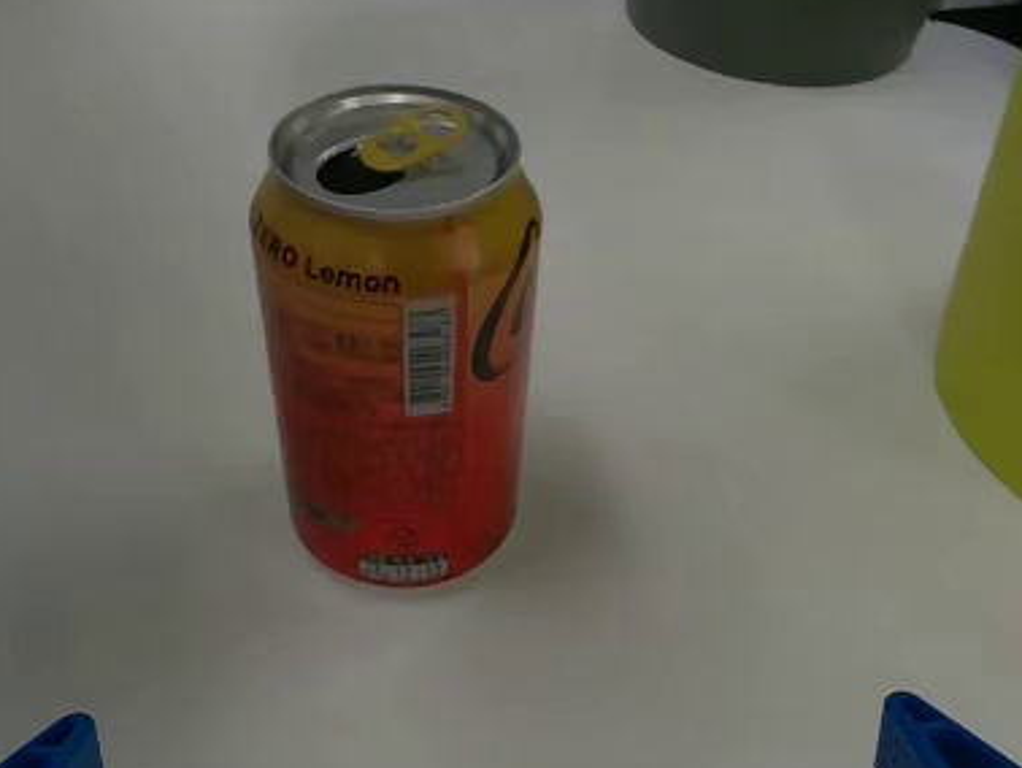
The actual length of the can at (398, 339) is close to 0.127 m.
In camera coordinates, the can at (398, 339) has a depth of 0.227 m.
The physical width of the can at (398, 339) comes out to 0.061 m.
